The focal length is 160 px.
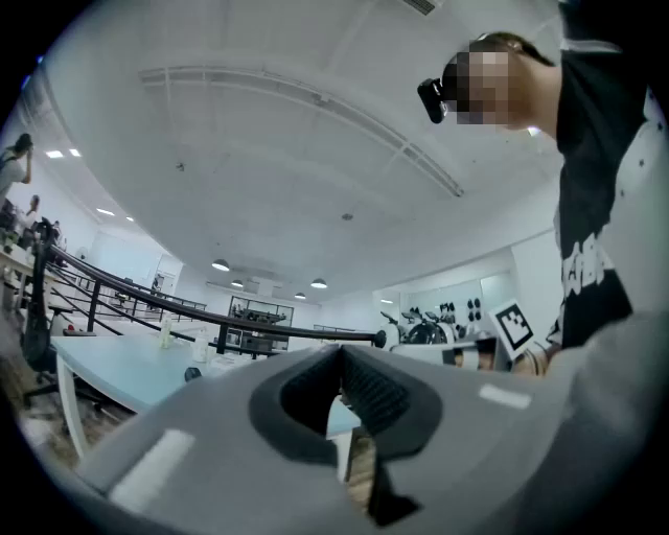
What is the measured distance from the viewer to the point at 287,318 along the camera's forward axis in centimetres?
664.1

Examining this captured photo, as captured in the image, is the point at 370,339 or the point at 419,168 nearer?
the point at 370,339

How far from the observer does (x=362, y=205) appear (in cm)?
330.9

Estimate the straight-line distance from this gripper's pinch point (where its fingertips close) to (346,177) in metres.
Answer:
3.086

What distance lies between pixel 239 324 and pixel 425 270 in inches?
130.79

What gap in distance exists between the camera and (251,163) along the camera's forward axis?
94.64 inches

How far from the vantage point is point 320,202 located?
3324 mm

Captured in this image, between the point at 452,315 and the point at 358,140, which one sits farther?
the point at 452,315

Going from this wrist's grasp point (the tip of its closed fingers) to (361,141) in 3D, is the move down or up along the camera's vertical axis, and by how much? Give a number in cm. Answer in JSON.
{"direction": "up", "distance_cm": 196.1}

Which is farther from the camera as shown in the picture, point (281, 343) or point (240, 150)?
point (281, 343)

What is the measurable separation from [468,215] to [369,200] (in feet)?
6.474

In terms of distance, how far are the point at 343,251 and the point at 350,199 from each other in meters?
2.207

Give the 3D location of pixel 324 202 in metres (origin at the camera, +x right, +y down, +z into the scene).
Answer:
(-0.300, -1.450, 3.315)

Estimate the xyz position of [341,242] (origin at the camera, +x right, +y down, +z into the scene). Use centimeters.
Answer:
(9.5, -75.9, 475.7)

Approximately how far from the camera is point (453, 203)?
8.540 feet

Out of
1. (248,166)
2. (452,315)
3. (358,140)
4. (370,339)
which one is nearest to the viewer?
(370,339)

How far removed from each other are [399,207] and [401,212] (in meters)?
0.188

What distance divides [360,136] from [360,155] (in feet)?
1.072

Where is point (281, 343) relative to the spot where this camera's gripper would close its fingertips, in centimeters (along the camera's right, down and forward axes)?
(-305.3, 403.3, 764.6)

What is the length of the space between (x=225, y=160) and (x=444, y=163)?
3838 mm

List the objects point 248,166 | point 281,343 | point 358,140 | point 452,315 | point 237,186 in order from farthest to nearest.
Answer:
1. point 281,343
2. point 452,315
3. point 237,186
4. point 248,166
5. point 358,140

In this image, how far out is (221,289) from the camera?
626.8 centimetres

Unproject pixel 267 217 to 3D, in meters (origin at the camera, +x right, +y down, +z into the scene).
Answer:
(-1.901, -1.338, 3.900)

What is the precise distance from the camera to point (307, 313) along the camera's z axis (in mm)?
6718

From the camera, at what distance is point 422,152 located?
181.7 centimetres

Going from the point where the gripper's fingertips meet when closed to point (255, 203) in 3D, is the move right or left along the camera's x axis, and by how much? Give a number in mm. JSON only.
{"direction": "left", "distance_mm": 2004}

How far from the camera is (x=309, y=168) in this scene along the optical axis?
2.536m
